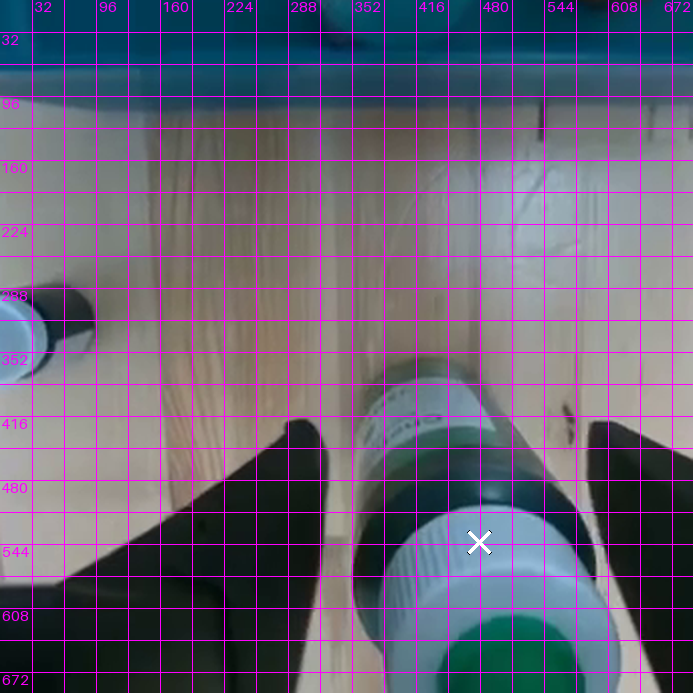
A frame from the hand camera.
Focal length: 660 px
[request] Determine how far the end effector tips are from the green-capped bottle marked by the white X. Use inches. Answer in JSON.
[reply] {"value_in": 1.4}
